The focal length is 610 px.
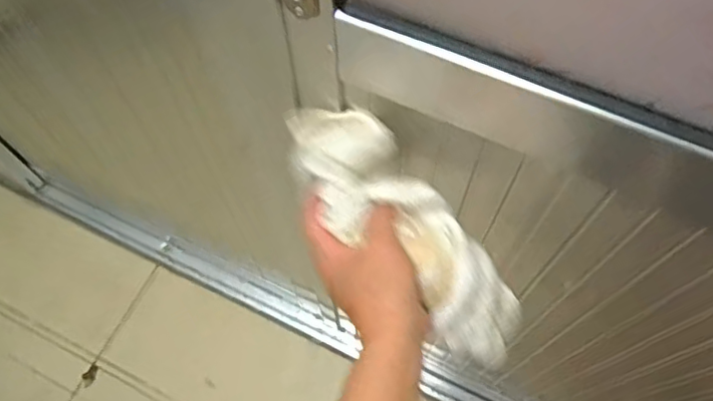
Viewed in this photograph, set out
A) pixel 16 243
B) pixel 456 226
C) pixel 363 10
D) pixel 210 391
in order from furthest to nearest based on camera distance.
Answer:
1. pixel 16 243
2. pixel 210 391
3. pixel 456 226
4. pixel 363 10

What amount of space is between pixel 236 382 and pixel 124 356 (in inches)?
9.06

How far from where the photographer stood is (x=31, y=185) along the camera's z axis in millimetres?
1277

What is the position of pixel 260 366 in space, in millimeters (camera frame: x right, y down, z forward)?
(-185, 319, 1165)

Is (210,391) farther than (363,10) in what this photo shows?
Yes

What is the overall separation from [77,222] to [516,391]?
94.4 cm

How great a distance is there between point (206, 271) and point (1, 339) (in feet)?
1.370

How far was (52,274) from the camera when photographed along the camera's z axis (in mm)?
1239

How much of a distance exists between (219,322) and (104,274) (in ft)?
0.890

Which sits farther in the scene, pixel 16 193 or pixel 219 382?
pixel 16 193

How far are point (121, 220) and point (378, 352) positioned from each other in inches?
41.18

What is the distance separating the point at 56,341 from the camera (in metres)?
1.185

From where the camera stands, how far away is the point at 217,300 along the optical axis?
3.919ft

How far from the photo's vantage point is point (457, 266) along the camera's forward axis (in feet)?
1.327

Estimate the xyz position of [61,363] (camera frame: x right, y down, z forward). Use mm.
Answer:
(-568, 313, 1164)

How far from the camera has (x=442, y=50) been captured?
0.343m

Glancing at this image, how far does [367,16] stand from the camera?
0.354 metres

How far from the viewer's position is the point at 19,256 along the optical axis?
1245mm

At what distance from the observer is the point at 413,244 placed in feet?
1.327

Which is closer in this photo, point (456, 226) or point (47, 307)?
point (456, 226)

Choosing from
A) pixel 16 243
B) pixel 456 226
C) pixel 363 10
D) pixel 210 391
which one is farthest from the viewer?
pixel 16 243

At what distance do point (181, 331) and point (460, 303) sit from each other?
89.9 centimetres

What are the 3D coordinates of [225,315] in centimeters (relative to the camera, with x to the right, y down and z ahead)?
(-25.6, 22.5, 118.5)
